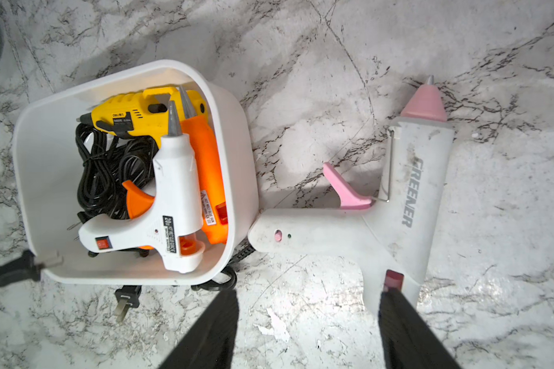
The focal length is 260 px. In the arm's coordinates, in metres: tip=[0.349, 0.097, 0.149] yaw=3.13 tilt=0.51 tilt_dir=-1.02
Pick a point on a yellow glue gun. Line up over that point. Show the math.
Yellow glue gun: at (130, 115)
Going straight down, the gripper lands at: (352, 224)
Error right in the image ≈ -0.194 m
Error up in the image ≈ 0.079 m
Image right, in the arm's axes = (cos(yaw), sin(yaw)) = (cos(3.13), sin(3.13)) = (-1.000, 0.012)
Image up, in the arm's axes = (-sin(yaw), cos(yaw)) = (-0.012, -1.000)
Move = error right × image right + error up × image up = -0.194 × (-1.000, 0.012) + 0.079 × (-0.012, -1.000) = (0.193, -0.081) m
Target = tip + move = (0.349, 0.097) + (0.193, -0.081) = (0.542, 0.016) m
Length of the move = √(0.193² + (-0.081)²) = 0.209 m
Lined up already (within 0.02 m)? 0.209 ≥ 0.02, so no
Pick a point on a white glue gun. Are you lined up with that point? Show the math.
White glue gun: at (377, 231)
Going straight down, the gripper lands at: (352, 224)
Error right in the image ≈ 0.018 m
Error up in the image ≈ -0.002 m
Image right, in the arm's axes = (cos(yaw), sin(yaw)) = (cos(3.13), sin(3.13)) = (-1.000, 0.012)
Image up, in the arm's axes = (-sin(yaw), cos(yaw)) = (-0.012, -1.000)
Move = error right × image right + error up × image up = 0.018 × (-1.000, 0.012) + (-0.002) × (-0.012, -1.000) = (-0.018, 0.002) m
Target = tip + move = (0.349, 0.097) + (-0.018, 0.002) = (0.331, 0.099) m
Length of the move = √((-0.018)² + 0.002²) = 0.018 m
Lined up (within 0.02 m)? 0.018 < 0.02, so yes
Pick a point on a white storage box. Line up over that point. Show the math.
White storage box: at (44, 149)
Going straight down, the gripper lands at: (352, 224)
Error right in the image ≈ -0.324 m
Error up in the image ≈ 0.049 m
Image right, in the arm's axes = (cos(yaw), sin(yaw)) = (cos(3.13), sin(3.13)) = (-1.000, 0.012)
Image up, in the arm's axes = (-sin(yaw), cos(yaw)) = (-0.012, -1.000)
Move = error right × image right + error up × image up = -0.324 × (-1.000, 0.012) + 0.049 × (-0.012, -1.000) = (0.323, -0.053) m
Target = tip + move = (0.349, 0.097) + (0.323, -0.053) = (0.672, 0.044) m
Length of the move = √(0.323² + (-0.053)²) = 0.327 m
Lined up already (within 0.02 m)? 0.327 ≥ 0.02, so no
